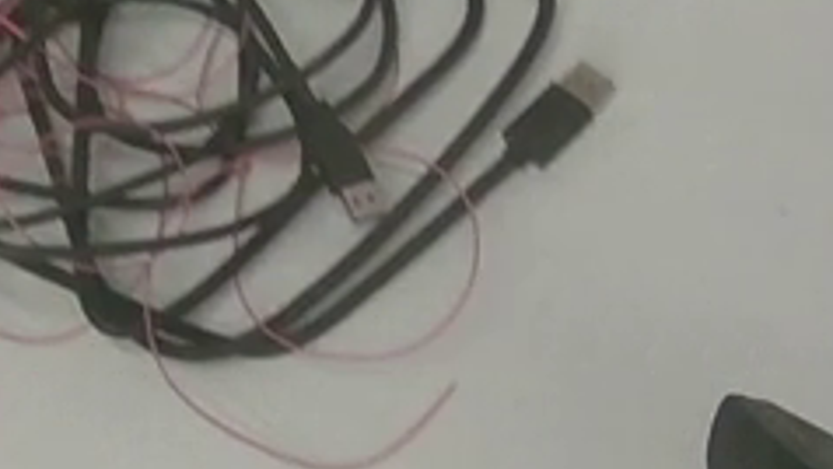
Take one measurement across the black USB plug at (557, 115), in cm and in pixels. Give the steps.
Actual size ≈ 4.4 cm
Opposite edges: (514, 159), (598, 75)
Apparent size = sqrt((598 - 514)^2 + (159 - 75)^2) = 119 px
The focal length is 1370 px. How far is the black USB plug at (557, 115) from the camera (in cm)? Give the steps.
Distance = focal length * actual size / apparent size = 1370 * 4.4 / 119 = 50.7 cm
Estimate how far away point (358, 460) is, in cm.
45.9
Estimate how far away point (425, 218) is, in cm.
49.2
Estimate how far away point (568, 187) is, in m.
0.480
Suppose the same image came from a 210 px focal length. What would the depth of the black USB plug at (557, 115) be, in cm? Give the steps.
Distance = focal length * actual size / apparent size = 210 * 4.4 / 119 = 7.8 cm
